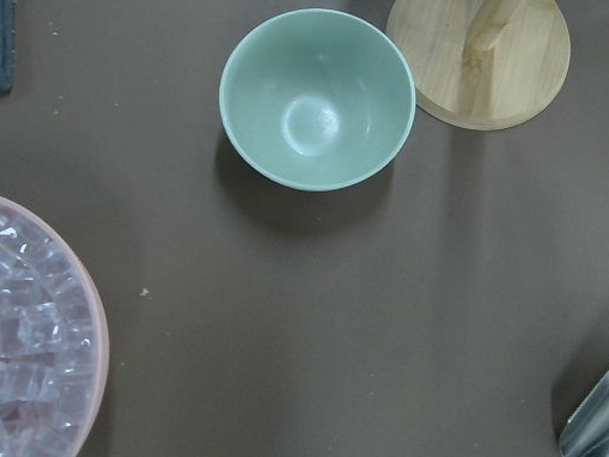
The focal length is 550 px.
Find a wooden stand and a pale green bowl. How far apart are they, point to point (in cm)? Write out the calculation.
Wooden stand: pixel (476, 26), depth ≈ 42.1 cm
Pale green bowl: pixel (318, 97), depth ≈ 42.6 cm
Offset across the image ≈ 13.1 cm
Depth offset = 42.6 - 42.1 = 0.5 cm
Straight-line distance = sqrt(offset across the image^2 + depth offset^2) = sqrt(13.1^2 + 0.5^2) = 13.1 cm
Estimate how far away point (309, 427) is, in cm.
37.3
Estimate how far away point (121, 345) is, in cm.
38.2
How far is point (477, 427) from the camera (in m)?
0.38
